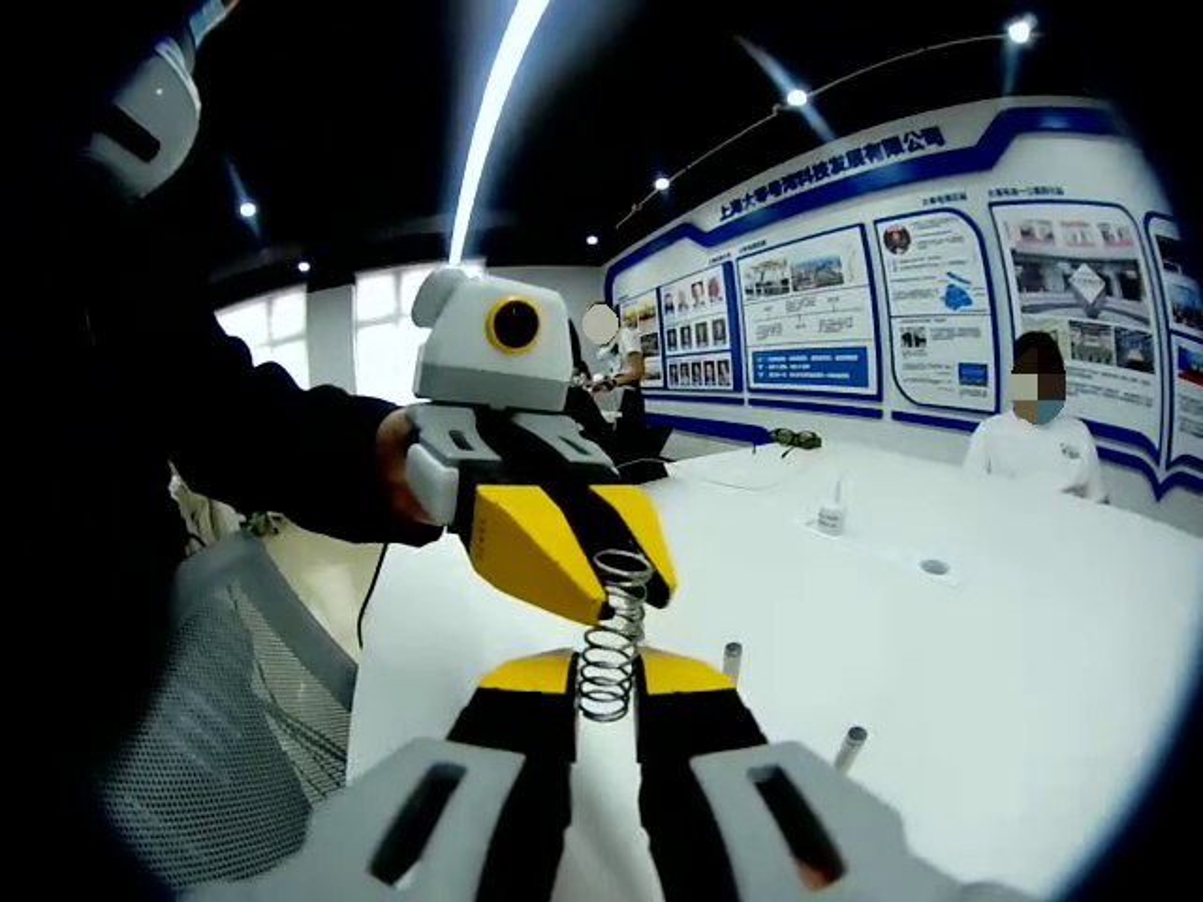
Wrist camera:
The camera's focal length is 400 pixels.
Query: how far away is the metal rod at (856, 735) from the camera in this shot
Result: 5.1 inches.
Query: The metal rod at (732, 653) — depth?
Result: 8.5 inches.
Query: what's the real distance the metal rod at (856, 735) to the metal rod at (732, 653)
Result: 3.9 inches.
